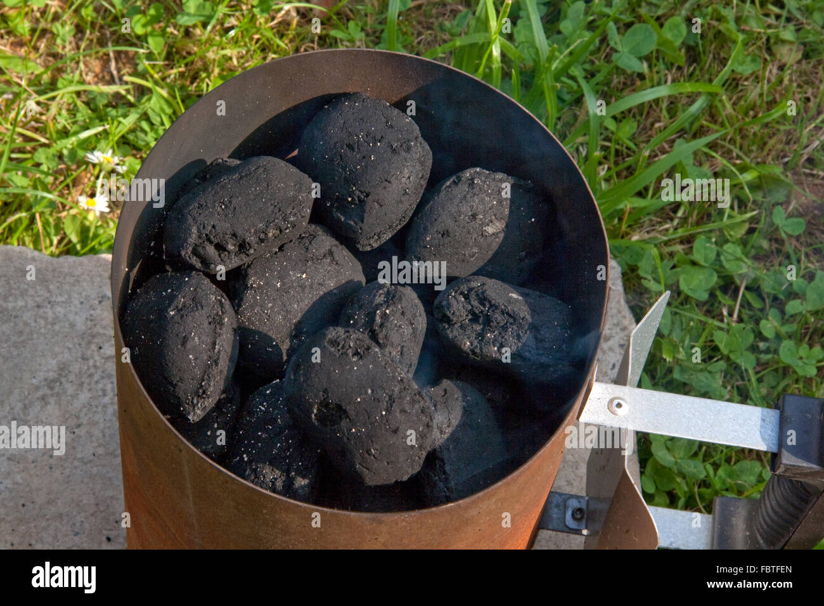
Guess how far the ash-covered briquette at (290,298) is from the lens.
46.3 centimeters.

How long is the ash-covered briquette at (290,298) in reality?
6.0 centimeters.

